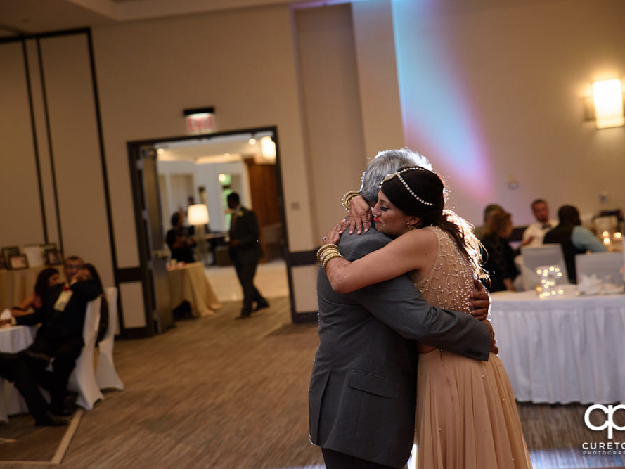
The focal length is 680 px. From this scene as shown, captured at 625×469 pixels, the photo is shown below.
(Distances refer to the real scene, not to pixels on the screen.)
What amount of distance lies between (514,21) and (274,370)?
210 inches

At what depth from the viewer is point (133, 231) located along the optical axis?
8712mm

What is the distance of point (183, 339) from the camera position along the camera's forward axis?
8.32 m

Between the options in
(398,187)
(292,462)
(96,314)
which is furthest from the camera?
(96,314)

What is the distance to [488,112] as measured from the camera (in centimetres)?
869

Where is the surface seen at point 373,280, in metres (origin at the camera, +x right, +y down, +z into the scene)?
(0.16, 0.12, 1.79)

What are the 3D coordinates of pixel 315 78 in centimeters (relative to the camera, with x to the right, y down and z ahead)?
(4, -200, 876)

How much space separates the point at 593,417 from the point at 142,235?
6054 mm

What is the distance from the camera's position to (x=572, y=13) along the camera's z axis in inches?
331

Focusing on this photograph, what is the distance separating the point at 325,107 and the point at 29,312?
4343 millimetres

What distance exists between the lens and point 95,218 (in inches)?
344

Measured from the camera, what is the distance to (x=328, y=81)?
8748 mm

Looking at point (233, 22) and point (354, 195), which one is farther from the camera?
point (233, 22)

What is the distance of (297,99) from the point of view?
8.40 m

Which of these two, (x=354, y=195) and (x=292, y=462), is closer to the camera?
(x=354, y=195)

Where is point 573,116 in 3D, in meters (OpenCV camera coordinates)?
(3.21, -1.46, 8.51)

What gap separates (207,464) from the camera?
4.00 meters

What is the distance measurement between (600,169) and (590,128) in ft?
1.72

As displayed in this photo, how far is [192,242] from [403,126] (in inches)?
160

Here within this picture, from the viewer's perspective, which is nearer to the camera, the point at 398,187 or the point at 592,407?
the point at 398,187

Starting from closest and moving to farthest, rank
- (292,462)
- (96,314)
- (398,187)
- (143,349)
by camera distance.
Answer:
(398,187) → (292,462) → (96,314) → (143,349)

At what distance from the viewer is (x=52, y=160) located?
28.8 feet

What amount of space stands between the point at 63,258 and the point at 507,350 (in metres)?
6.22
